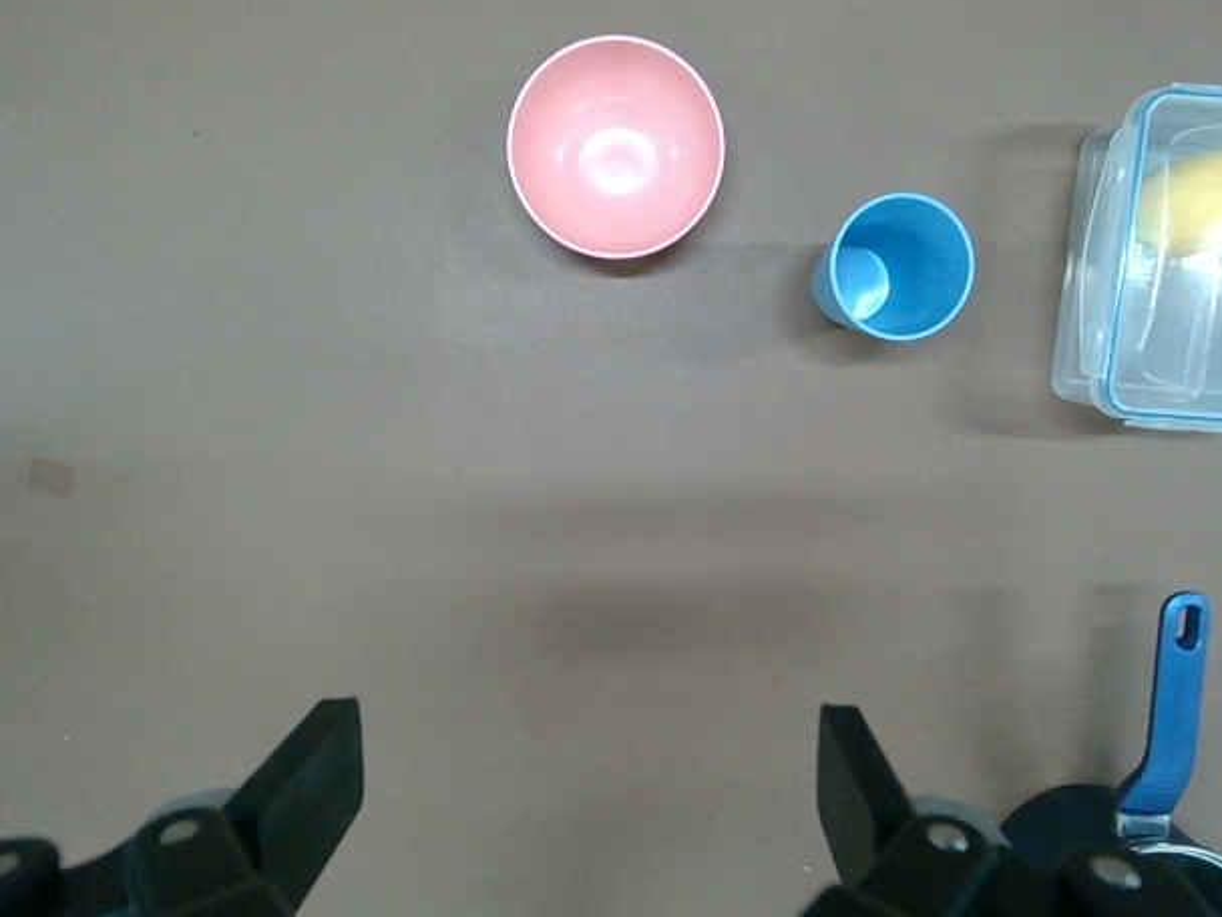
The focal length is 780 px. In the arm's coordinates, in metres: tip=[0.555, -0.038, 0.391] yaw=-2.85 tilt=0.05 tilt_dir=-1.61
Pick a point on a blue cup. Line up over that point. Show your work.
Blue cup: at (895, 272)
Where the gripper would land: (619, 482)
Error right in the image ≈ 0.190 m
Error up in the image ≈ 0.145 m
Image right, in the arm's axes = (cos(yaw), sin(yaw)) = (cos(-2.85), sin(-2.85)) = (-0.958, -0.287)
Image up, in the arm's axes = (-sin(yaw), cos(yaw)) = (0.287, -0.958)
Move = error right * image right + error up * image up = 0.190 * (-0.958, -0.287) + 0.145 * (0.287, -0.958) = (-0.140, -0.193) m
New position = tip + move = (0.555, -0.038) + (-0.140, -0.193) = (0.415, -0.231) m
Length of the move = sqrt((-0.140)^2 + (-0.193)^2) = 0.238 m
Already lined up (within 0.02 m)? 0.238 >= 0.02, so no
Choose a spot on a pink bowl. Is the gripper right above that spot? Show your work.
Pink bowl: at (614, 123)
Where the gripper would land: (619, 482)
Error right in the image ≈ -0.001 m
Error up in the image ≈ 0.244 m
Image right, in the arm's axes = (cos(yaw), sin(yaw)) = (cos(-2.85), sin(-2.85)) = (-0.958, -0.287)
Image up, in the arm's axes = (-sin(yaw), cos(yaw)) = (0.287, -0.958)
Move = error right * image right + error up * image up = -0.001 * (-0.958, -0.287) + 0.244 * (0.287, -0.958) = (0.071, -0.233) m
New position = tip + move = (0.555, -0.038) + (0.071, -0.233) = (0.626, -0.271) m
Length of the move = sqrt(0.071^2 + (-0.233)^2) = 0.244 m
Lined up (within 0.02 m)? 0.244 >= 0.02, so no
